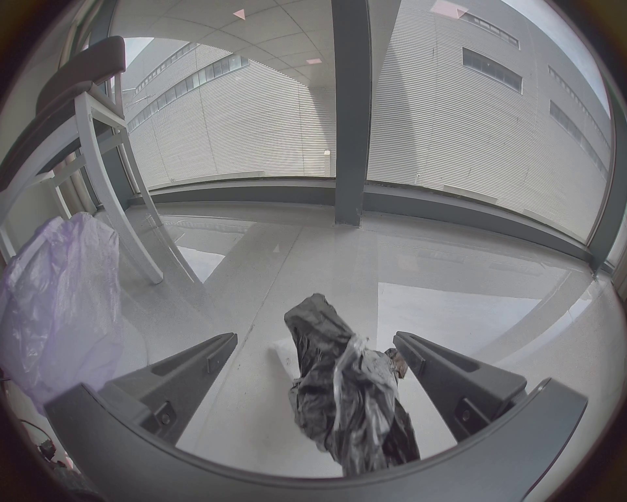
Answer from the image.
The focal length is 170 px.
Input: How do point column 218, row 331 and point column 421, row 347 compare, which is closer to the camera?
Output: point column 421, row 347
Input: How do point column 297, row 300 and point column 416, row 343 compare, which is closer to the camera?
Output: point column 416, row 343
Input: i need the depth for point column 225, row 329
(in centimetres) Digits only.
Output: 23.6
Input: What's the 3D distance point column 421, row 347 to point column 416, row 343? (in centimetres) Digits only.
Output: 0.6
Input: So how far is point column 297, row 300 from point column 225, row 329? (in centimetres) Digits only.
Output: 12.7
